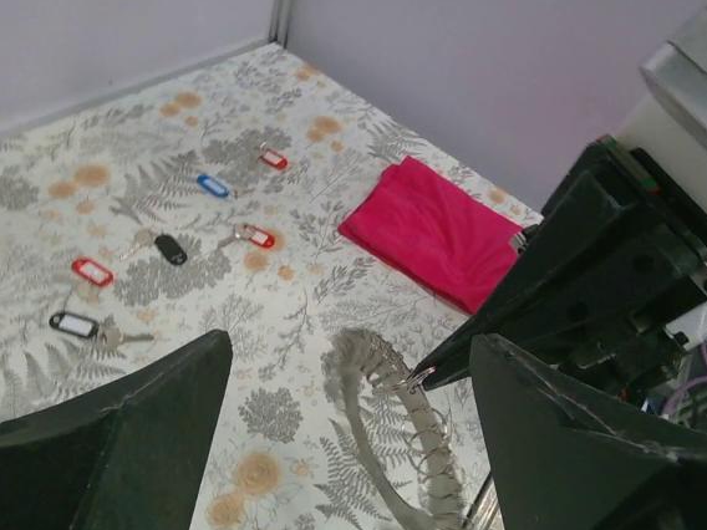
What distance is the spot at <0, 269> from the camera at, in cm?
50 cm
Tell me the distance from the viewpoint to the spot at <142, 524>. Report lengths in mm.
86 mm
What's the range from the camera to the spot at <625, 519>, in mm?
61 mm
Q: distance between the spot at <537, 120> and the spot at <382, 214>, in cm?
32 cm
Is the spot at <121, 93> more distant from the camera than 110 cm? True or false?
false
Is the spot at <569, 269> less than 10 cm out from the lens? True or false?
false
